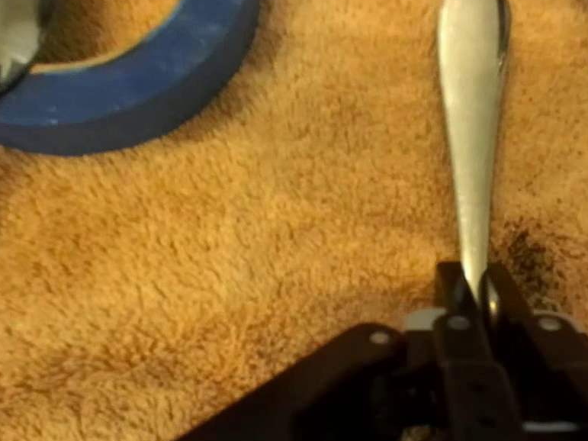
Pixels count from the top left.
* **line length the silver spoon at 474,109 to the point at 1,419:** 16 cm
* **the point at 197,407 z-depth:** 16 cm
* **lens-to-silver spoon at 474,109 distance:** 16 cm
* **the point at 131,62 distance from viewpoint:** 15 cm
* **depth reading for the point at 133,272:** 16 cm
* **depth reading for the point at 1,419:** 16 cm
* **the point at 232,133 distance to camera:** 17 cm
